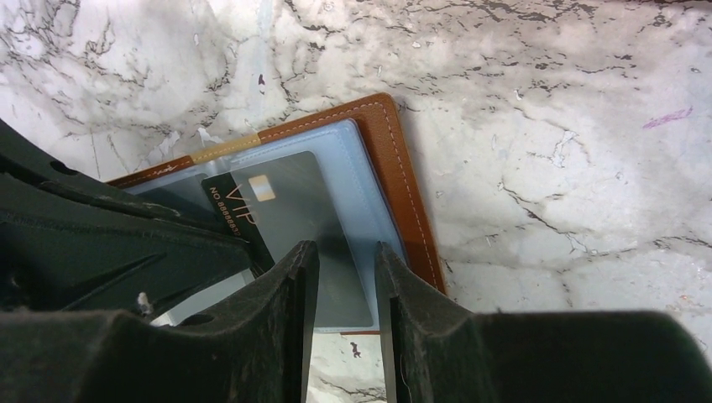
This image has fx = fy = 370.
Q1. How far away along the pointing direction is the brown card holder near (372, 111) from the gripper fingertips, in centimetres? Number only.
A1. 3.2

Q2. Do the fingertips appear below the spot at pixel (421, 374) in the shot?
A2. no

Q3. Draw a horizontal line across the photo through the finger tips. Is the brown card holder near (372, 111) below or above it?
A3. above

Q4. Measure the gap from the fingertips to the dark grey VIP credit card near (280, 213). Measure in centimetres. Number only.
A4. 3.3

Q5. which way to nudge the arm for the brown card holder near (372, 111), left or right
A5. right

